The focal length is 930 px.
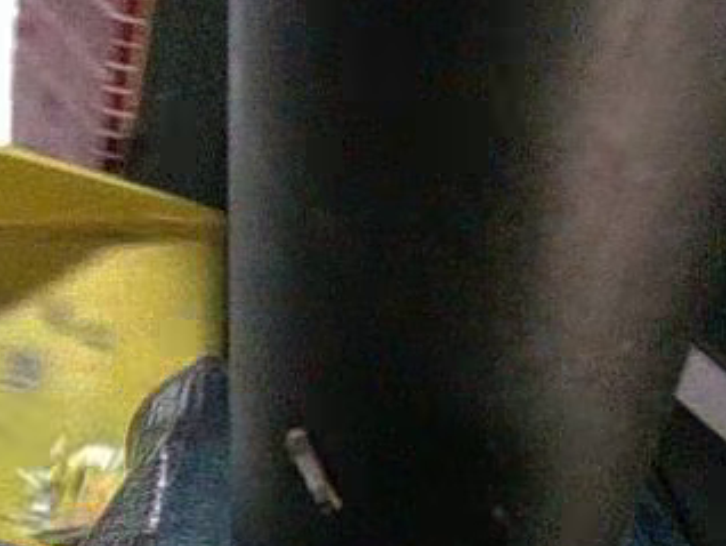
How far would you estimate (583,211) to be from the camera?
66 millimetres

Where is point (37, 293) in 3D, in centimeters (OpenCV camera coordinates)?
(-22.0, 1.3, 61.2)

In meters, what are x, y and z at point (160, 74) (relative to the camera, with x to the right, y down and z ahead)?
(-0.152, -0.148, 0.697)

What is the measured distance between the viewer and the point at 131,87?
693mm

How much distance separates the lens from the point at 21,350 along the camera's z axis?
59.8 centimetres

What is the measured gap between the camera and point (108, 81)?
26.86 inches

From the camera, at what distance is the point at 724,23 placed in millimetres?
62

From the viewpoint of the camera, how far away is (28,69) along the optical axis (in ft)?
2.52

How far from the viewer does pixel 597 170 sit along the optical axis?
0.06 m

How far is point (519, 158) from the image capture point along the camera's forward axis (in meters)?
0.06

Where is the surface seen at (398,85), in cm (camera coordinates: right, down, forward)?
(0.2, -1.2, 6.4)

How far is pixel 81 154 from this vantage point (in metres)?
0.74
